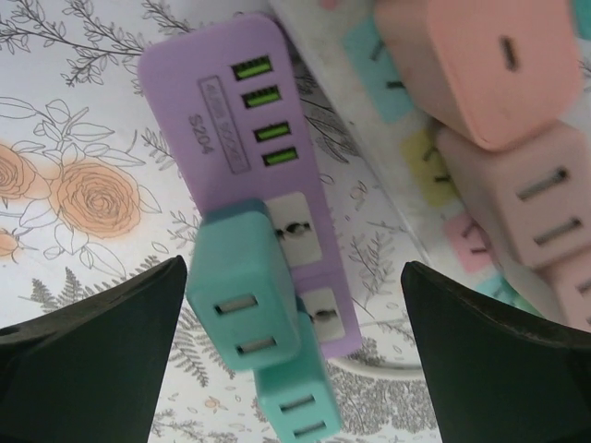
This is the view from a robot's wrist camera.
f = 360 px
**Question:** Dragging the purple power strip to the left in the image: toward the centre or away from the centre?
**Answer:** Away from the centre.

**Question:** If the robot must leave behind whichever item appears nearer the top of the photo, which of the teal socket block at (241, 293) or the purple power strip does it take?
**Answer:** The teal socket block.

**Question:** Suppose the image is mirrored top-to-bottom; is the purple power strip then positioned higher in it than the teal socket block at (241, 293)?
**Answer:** No.

